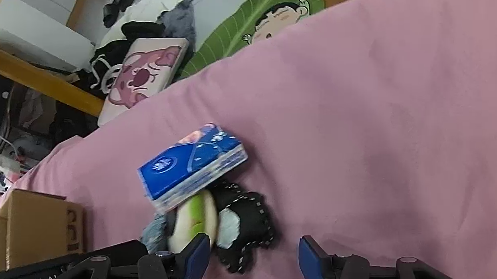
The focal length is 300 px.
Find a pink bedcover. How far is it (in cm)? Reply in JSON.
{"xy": [401, 122], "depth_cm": 15.5}
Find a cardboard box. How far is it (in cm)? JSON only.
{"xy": [37, 227], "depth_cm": 24.9}
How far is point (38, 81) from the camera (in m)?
0.786
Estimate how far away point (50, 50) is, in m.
1.214
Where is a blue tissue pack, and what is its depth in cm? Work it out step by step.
Position in the image: (184, 169)
Endpoints: (146, 194), (234, 136)
Size in pixels = sqrt((234 - 146)^2 + (194 - 136)^2) = 105 px
Real size ≈ 6.9 cm
Distance from the camera = focal length * real size / size in pixels = 300 * 6.9 / 105 = 19.7 cm
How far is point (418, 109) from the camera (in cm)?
15.0
